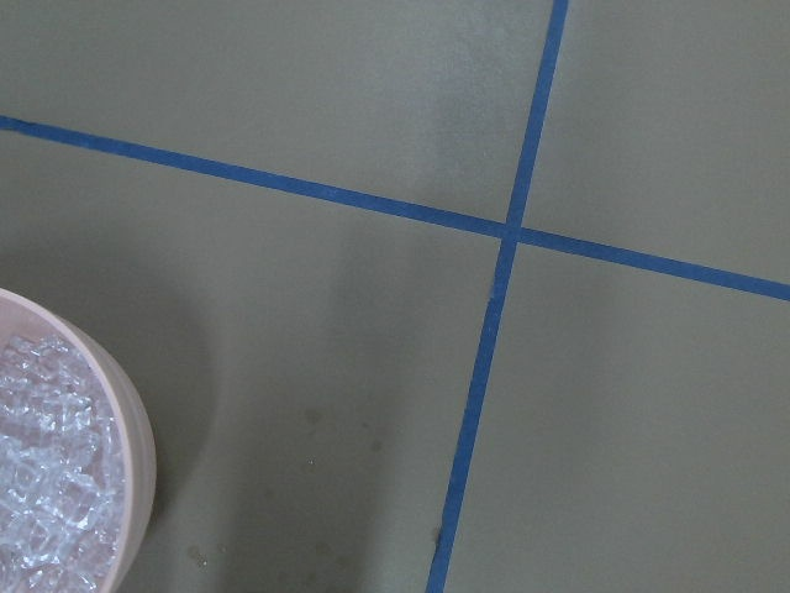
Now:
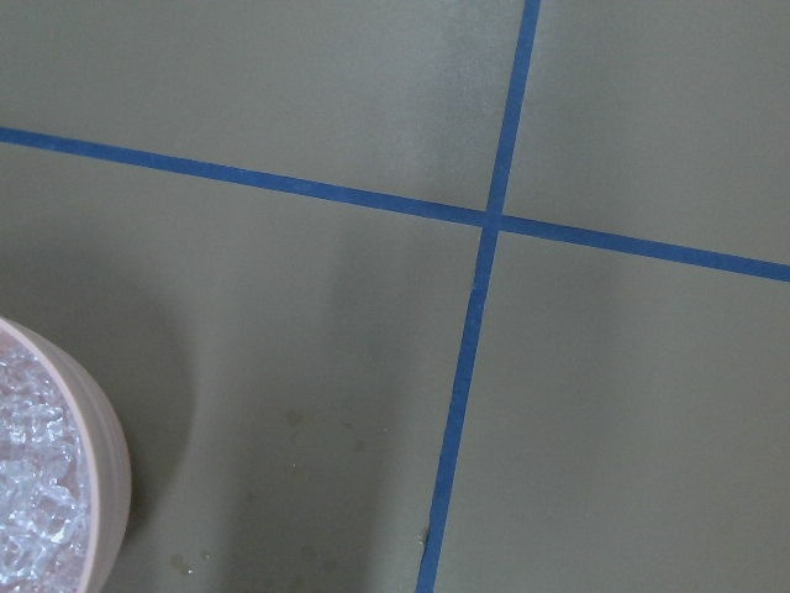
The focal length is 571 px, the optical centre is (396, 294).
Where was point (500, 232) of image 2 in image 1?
[518, 244]
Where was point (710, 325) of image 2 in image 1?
[718, 341]
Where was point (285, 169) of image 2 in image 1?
[313, 175]
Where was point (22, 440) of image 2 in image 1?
[51, 428]
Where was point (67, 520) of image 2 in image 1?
[91, 508]
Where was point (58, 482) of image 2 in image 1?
[83, 470]
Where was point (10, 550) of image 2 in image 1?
[36, 534]
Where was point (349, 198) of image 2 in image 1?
[374, 205]
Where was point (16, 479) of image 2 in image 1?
[44, 466]
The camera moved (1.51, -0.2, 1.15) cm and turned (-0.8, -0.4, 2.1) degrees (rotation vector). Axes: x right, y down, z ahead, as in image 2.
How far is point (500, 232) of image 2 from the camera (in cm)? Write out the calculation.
Match in image 1: (518, 244)
Lens distortion: small
Corrected for the turn = (518, 244) rotated by (0.8, 0.4, -2.1) degrees = (520, 231)
Parallax in x = 520 − 500 = 20 px
Pixels from centre = 520 − 396 = 124 px
Depth = (focal length × move right − pixels from centre × move ahead) ÷ parallax = (571 × 1.51 − 124 × 1.15) ÷ 20 = (862.21 − 142.6) ÷ 20 = 719.61 ÷ 20 = 36.0 cm
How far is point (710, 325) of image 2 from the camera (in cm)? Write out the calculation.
Match in image 1: (718, 341)
Lens distortion: small
Corrected for the turn = (718, 341) rotated by (0.8, 0.4, -2.1) degrees = (724, 321)
Parallax in x = 724 − 710 = 14 px
Pixels from centre = 724 − 396 = 328 px
Depth = (focal length × move right − pixels from centre × move ahead) ÷ parallax = (571 × 1.51 − 328 × 1.15) ÷ 14 = (862.21 − 377.2) ÷ 14 = 485.01 ÷ 14 = 34.6 cm
